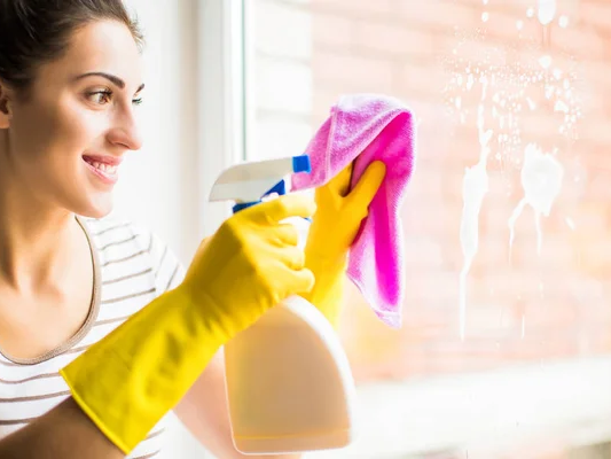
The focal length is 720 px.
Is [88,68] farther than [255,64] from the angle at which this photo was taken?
No

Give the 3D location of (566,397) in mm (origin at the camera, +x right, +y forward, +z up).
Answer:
(365, 1004, -235)

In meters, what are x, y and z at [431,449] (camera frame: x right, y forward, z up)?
(0.21, 1.18, -0.36)

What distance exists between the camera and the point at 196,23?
1469 millimetres

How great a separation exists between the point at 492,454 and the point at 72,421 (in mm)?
648

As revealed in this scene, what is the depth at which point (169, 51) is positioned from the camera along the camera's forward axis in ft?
4.68

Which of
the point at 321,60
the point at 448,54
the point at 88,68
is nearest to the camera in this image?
the point at 88,68

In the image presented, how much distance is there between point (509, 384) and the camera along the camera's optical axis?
42.2 inches

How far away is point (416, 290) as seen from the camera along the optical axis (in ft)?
4.02

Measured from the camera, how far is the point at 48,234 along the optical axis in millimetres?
1080

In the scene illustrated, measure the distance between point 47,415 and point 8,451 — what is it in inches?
2.0

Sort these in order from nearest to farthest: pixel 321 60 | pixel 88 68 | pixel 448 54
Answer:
pixel 88 68
pixel 448 54
pixel 321 60

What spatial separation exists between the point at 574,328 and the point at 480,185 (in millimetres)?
251

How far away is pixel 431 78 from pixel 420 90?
4cm

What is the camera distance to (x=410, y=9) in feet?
3.92

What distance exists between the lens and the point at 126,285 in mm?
1164

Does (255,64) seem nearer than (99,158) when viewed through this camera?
No

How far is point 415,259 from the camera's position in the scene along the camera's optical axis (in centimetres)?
123

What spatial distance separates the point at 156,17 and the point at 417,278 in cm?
70

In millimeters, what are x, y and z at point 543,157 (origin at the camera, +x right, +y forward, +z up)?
(332, 1002, 100)

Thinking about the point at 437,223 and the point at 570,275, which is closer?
the point at 570,275

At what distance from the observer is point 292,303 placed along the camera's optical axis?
778mm

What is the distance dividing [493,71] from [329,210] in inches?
13.8
